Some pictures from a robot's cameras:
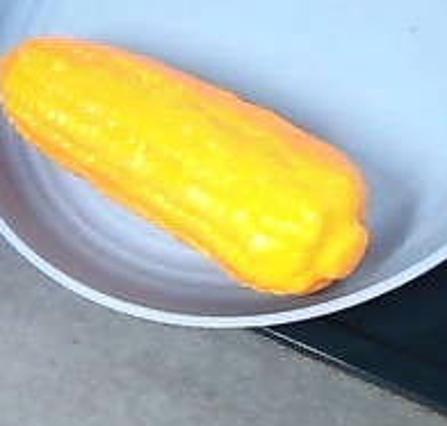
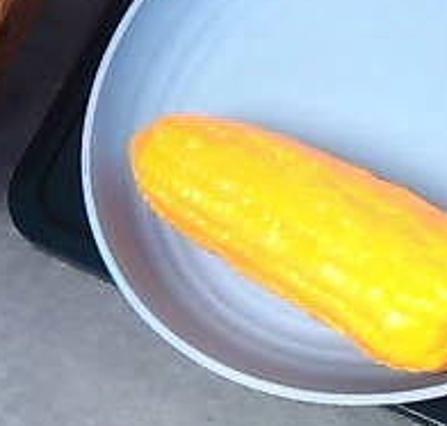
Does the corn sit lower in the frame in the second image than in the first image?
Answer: Yes.
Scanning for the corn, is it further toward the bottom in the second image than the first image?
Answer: Yes.
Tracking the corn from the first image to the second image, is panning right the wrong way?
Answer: No.
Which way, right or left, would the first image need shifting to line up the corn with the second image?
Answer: Right.
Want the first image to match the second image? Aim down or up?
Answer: Up.
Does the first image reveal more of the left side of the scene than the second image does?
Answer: No.
